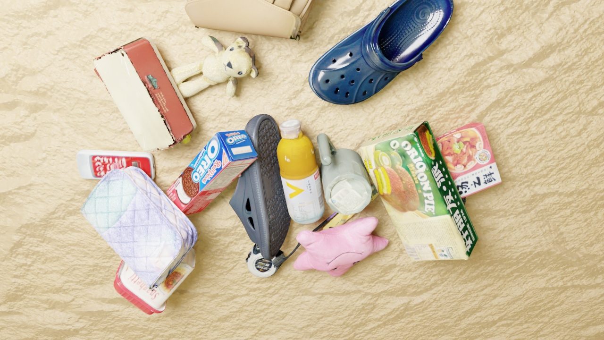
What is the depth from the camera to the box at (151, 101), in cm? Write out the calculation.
Opposite edges: (119, 47), (172, 145)
Actual size across the line of sight ≈ 17.9 cm
Apparent size = √((172 - 119)² + (145 - 47)²) = 111 px
Focal length ≈ 430 px
Depth = focal length · actual size / apparent size = 430 · 17.9 / 111 = 69.3 cm
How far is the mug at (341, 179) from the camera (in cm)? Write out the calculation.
Opposite edges: (326, 135), (339, 213)
Actual size across the line of sight ≈ 13.8 cm
Apparent size = √((339 - 326)² + (213 - 135)²) = 79 px
Depth = focal length · actual size / apparent size = 430 · 13.8 / 79 = 75.1 cm
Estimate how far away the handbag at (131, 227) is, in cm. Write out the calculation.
Opposite edges: (99, 181), (178, 263)
Actual size across the line of sight ≈ 19.8 cm
Apparent size = √((178 - 99)² + (263 - 181)²) = 114 px
Depth = focal length · actual size / apparent size = 430 · 19.8 / 114 = 74.7 cm
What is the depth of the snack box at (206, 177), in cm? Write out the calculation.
Opposite edges: (175, 204), (248, 135)
Actual size across the line of sight ≈ 16.9 cm
Apparent size = √((248 - 175)² + (204 - 135)²) = 100 px
Depth = focal length · actual size / apparent size = 430 · 16.9 / 100 = 72.7 cm
